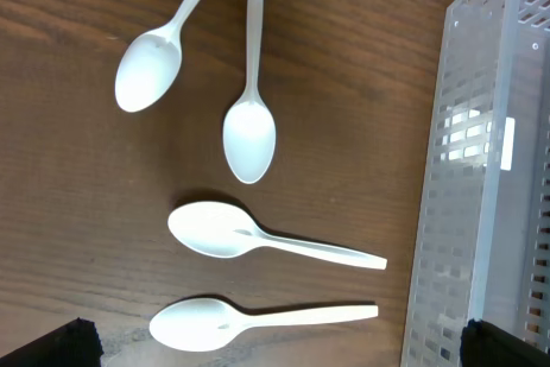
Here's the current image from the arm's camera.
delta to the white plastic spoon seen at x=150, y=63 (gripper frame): Left 0.085 m, up 0.044 m and forward 0.206 m
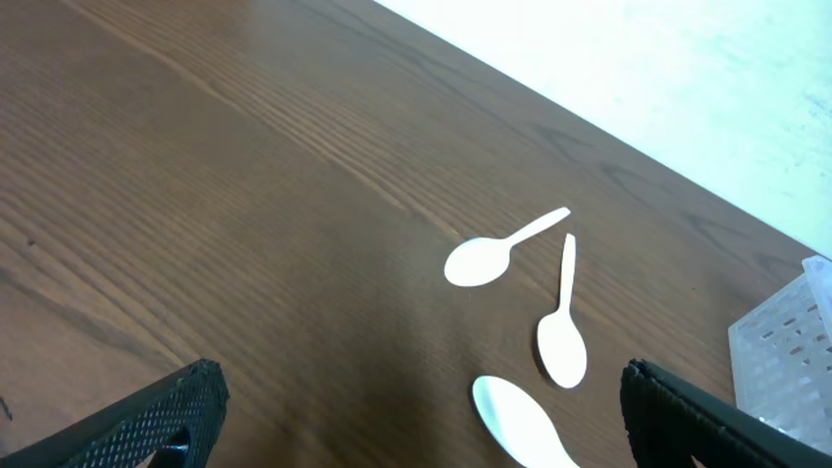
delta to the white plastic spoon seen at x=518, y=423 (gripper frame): Right 0.056 m, down 0.127 m and forward 0.095 m
